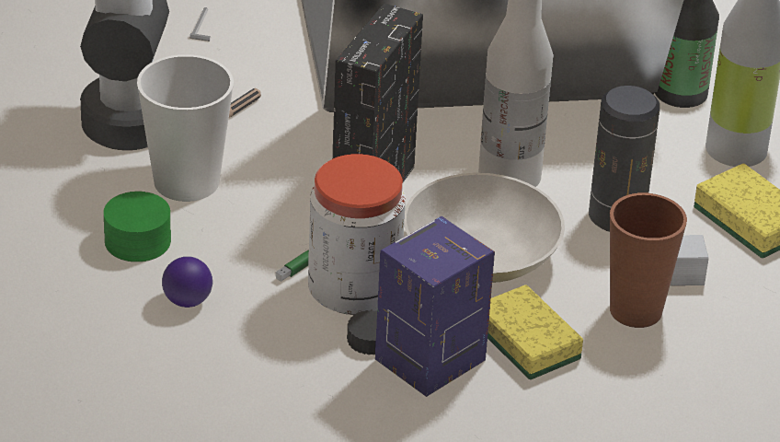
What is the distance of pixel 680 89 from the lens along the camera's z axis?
2.424m

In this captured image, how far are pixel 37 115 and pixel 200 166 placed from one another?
214 mm

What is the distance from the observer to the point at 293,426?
205.3 cm

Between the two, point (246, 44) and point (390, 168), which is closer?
point (390, 168)

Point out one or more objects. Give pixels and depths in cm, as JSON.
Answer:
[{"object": "box", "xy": [380, 89], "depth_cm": 218.3}, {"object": "bowl", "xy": [493, 217], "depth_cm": 227.1}]

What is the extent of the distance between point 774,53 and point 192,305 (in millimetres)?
591

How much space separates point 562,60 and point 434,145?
148 millimetres

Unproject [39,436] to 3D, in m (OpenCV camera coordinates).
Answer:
(-0.289, 0.177, 2.032)

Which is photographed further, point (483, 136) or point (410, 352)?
point (483, 136)

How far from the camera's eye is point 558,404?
6.850ft

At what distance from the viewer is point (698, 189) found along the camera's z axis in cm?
229.3

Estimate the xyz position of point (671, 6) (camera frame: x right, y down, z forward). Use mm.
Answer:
(266, -201, 2328)

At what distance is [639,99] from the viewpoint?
7.254 feet

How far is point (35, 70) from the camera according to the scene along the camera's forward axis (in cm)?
244.2

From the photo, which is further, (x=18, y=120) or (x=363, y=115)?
(x=18, y=120)

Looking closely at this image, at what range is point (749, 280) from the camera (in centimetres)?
222.9

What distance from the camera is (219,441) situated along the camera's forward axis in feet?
6.679

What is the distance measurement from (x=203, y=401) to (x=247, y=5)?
60.3 cm
